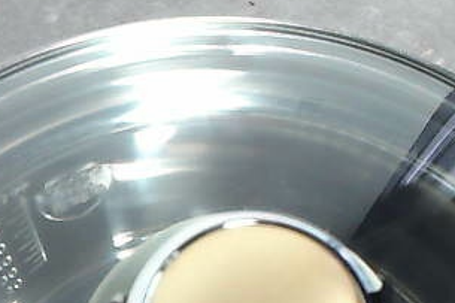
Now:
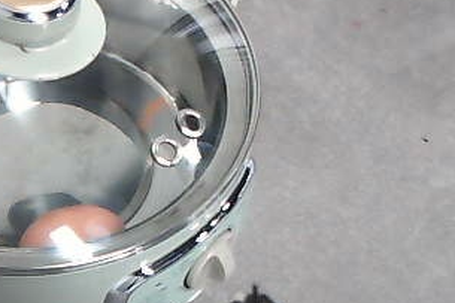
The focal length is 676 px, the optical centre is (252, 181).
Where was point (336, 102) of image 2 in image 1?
out of view
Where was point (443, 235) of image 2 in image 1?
out of view
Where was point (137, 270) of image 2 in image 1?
out of view
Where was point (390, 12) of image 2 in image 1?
out of view
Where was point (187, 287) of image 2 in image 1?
out of view
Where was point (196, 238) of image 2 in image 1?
out of view
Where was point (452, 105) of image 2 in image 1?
out of view
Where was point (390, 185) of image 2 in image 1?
out of view
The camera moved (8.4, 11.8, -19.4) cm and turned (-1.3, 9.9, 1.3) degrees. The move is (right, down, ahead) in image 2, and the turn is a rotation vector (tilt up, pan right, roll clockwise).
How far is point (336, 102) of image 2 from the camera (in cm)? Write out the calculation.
Same point in image 1: out of view, so can't triangulate
Depth ≈ 57.4 cm
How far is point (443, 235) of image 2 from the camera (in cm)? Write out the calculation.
Same point in image 1: out of view, so can't triangulate
Depth ≈ 52.4 cm
